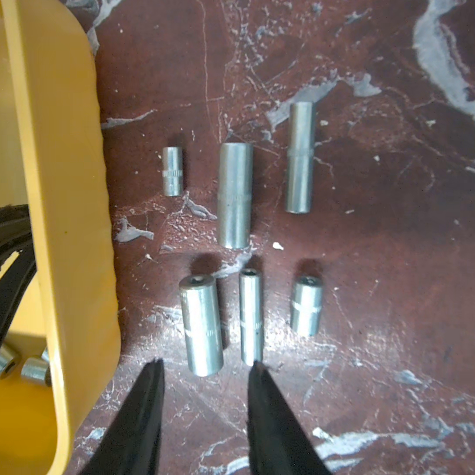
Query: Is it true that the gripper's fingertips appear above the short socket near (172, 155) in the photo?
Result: No.
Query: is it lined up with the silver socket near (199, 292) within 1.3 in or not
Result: Yes.
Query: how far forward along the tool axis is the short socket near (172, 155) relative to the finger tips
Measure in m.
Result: 0.087 m.
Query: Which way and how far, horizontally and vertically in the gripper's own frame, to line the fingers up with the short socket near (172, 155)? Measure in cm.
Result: 1.7 cm left and 4.3 cm up.
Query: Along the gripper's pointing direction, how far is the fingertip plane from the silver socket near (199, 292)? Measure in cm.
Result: 5.5 cm.
